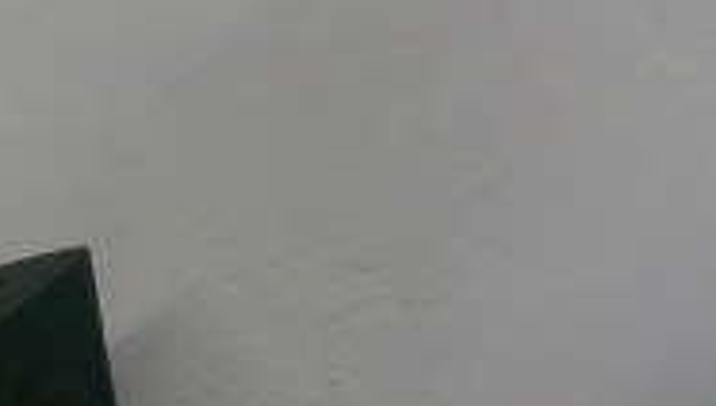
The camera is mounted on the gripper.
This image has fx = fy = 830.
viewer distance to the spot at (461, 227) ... 108 mm.
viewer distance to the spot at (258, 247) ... 110 mm.
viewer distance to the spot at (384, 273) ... 106 mm.
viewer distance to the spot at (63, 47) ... 127 mm.
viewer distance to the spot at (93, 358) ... 86 mm.
